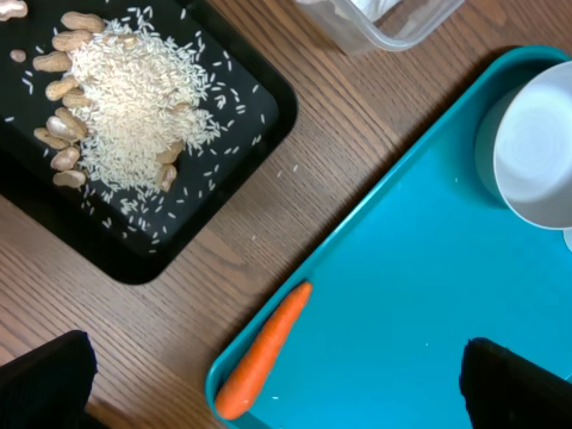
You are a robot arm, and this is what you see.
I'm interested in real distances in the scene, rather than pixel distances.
1. Give an estimate of the distance between the spot at x=520, y=151 and the spot at x=291, y=287.
Somewhere around 219 millimetres.
2. Work out which of the spot at x=19, y=408 and the spot at x=291, y=287 is closer to the camera.
I'd say the spot at x=19, y=408.
3. Can you tell how far the spot at x=383, y=149 is from the camera?
Maybe 316 millimetres.
4. dist the spot at x=499, y=337 to the spot at x=383, y=149?
Around 214 millimetres, point to point.
5. Of the spot at x=499, y=337 and the spot at x=25, y=395, which sits deeper in the scene?
My answer is the spot at x=499, y=337.
6. What is the depth value of the spot at x=476, y=294?
That's 352 millimetres.
7. Taking 600 millimetres as the threshold, is the spot at x=520, y=151 beyond it from the camera? Return a boolean.
false
